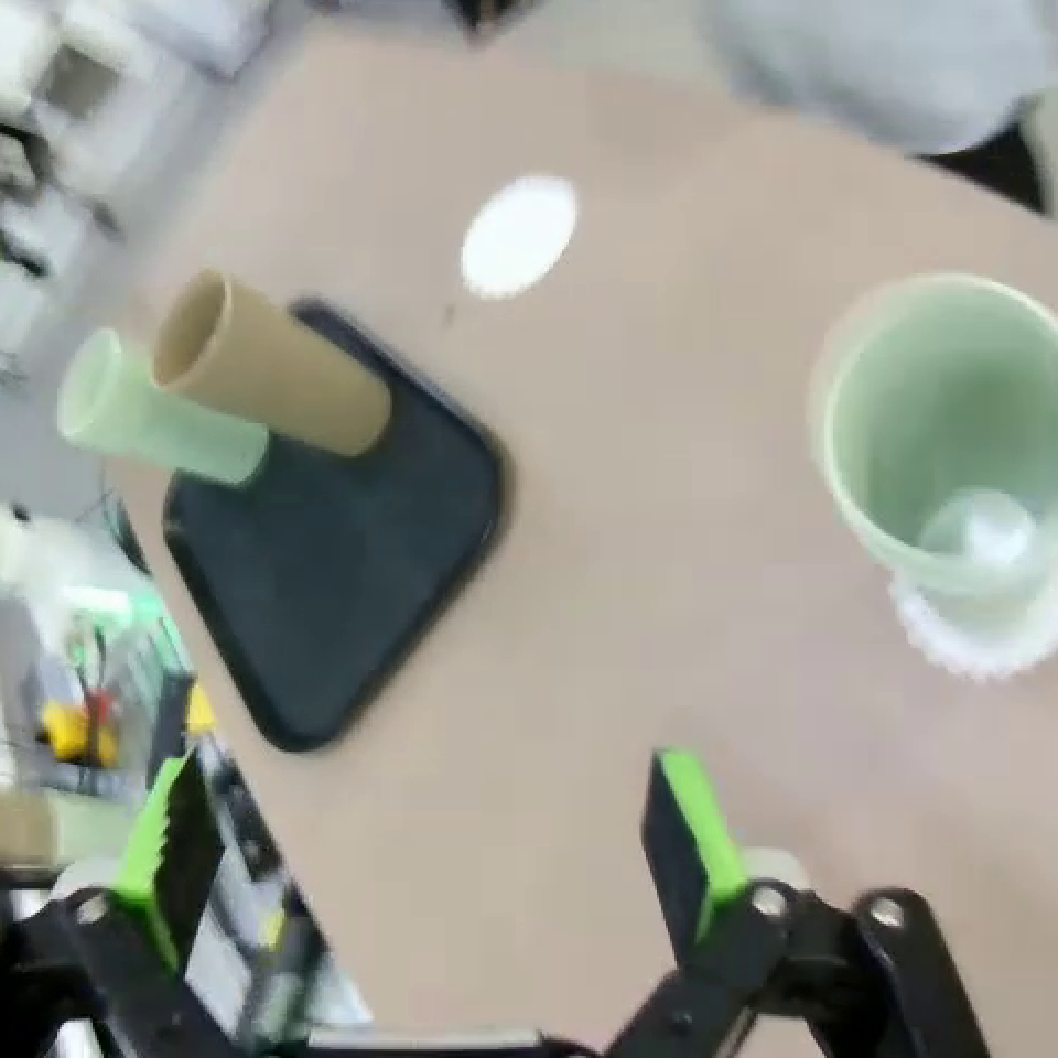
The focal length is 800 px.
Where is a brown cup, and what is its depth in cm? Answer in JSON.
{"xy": [230, 351], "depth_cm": 45.7}
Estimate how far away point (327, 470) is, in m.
0.596
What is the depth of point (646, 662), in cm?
39.7
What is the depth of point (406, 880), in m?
0.457
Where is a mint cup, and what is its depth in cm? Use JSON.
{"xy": [113, 413], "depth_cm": 54.8}
